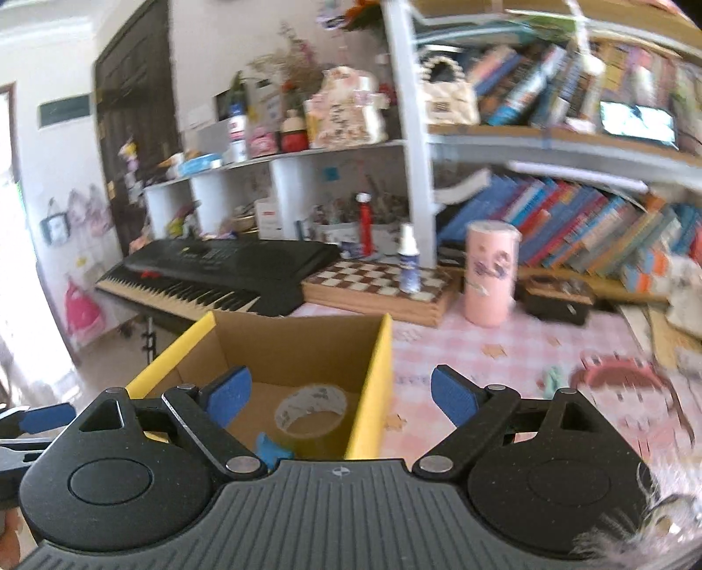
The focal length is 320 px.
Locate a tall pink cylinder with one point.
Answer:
[490, 274]

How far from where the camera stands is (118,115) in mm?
1539

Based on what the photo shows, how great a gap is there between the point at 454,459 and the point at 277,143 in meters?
0.878

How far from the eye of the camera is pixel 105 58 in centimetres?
142.1

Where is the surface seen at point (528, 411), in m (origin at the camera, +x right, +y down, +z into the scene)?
(0.054, 0.034, 0.077)

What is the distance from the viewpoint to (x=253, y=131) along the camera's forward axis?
0.831 m

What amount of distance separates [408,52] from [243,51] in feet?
2.659

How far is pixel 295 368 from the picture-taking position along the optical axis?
40.8 cm

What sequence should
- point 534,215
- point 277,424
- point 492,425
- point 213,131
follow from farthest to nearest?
point 213,131
point 534,215
point 277,424
point 492,425

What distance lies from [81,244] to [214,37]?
172.6 cm

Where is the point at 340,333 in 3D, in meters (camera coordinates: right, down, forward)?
(0.002, 0.048, 0.368)

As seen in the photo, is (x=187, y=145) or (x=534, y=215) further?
(x=187, y=145)

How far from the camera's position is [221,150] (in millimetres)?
1096

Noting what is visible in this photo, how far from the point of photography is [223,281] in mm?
749

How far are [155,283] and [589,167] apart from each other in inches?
45.58

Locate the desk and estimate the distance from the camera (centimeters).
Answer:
(504, 350), 43.8 centimeters

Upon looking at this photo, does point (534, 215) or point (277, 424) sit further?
point (534, 215)

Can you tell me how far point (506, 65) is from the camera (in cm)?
44.9

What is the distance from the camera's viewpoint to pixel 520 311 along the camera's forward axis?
527 mm
